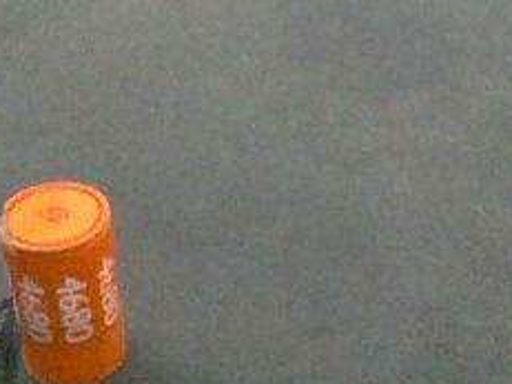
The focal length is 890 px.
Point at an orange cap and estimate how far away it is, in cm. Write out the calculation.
Pixel: (63, 283)
Edge pixels: (14, 293), (119, 278)
Size in the image = √((119 - 14)² + (293 - 278)²) = 106 px
True size ≈ 4.3 cm
Depth = focal length · true size / size in the image = 890 · 4.3 / 106 = 36.1 cm
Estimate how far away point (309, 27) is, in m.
0.752
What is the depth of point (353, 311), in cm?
43.6
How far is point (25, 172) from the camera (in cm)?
54.3
